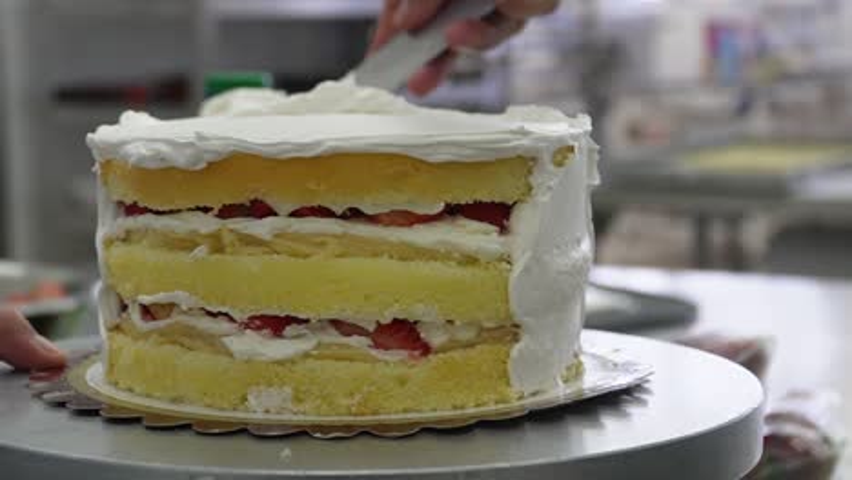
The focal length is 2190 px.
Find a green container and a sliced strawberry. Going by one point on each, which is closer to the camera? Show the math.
Green container: pixel (235, 80), depth ≈ 140.6 cm
Sliced strawberry: pixel (403, 219), depth ≈ 93.2 cm
Compare the depths: 93.2 < 140.6
Closer: sliced strawberry
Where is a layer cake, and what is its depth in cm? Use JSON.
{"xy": [343, 253], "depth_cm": 93.2}
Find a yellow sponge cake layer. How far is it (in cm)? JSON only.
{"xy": [319, 182], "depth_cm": 92.3}
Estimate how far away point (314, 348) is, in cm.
94.3
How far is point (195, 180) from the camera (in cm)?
94.6
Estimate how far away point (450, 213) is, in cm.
94.3
